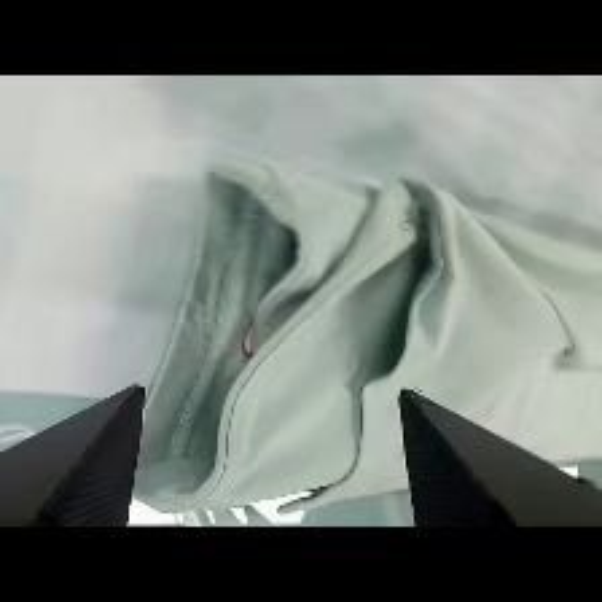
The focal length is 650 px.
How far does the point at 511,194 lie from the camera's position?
35.9cm

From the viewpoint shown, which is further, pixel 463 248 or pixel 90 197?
pixel 463 248

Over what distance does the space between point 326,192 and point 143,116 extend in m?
0.090

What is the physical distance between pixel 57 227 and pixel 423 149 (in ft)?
0.571

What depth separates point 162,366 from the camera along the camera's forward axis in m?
0.274

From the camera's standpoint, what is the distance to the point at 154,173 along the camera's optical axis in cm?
23.9

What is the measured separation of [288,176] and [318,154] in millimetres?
17

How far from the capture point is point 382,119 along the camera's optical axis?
0.942 ft

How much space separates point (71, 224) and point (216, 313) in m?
0.075

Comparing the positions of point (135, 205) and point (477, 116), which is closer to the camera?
point (135, 205)

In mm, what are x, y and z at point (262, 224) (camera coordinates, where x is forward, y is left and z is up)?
(275, 8, 37)

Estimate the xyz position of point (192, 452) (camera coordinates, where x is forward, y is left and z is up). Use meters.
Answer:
(0.292, 0.040, -0.064)

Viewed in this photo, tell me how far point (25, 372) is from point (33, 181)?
7.3cm

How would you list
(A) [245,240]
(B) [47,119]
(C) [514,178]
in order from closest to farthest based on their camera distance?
(B) [47,119], (A) [245,240], (C) [514,178]

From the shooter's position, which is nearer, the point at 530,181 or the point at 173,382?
the point at 173,382

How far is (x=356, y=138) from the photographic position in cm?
28.4

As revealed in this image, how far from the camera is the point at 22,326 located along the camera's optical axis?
9.26 inches

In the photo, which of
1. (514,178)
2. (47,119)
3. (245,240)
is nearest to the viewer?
(47,119)

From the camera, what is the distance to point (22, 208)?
218 mm

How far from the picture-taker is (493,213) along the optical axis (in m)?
0.358

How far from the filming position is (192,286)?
26.8 centimetres

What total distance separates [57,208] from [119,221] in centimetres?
2.3

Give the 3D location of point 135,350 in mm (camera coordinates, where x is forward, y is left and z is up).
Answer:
(266, 59, -16)
